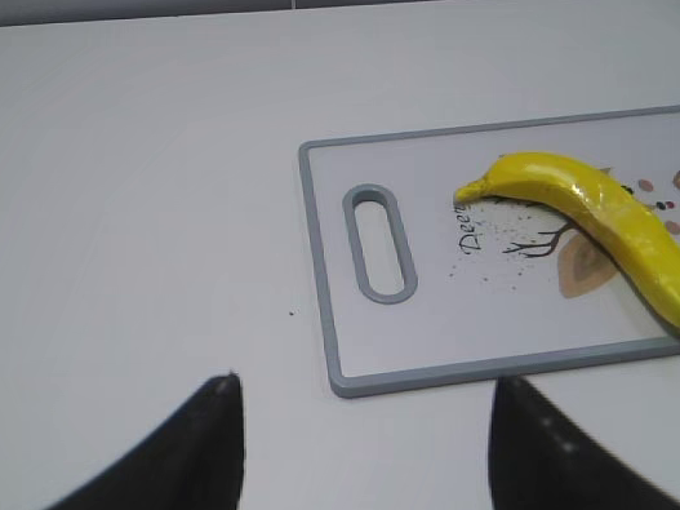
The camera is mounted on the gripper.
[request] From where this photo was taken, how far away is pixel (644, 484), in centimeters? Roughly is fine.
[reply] approx. 8 centimeters
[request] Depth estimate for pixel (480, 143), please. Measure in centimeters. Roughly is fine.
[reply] approx. 50 centimeters
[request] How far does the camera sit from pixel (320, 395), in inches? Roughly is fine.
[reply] approx. 15 inches
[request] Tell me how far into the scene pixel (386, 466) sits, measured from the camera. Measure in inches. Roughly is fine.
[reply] approx. 14 inches
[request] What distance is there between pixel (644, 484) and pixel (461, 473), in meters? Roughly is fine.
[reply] approx. 0.27 meters
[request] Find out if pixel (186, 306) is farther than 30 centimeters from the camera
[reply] yep
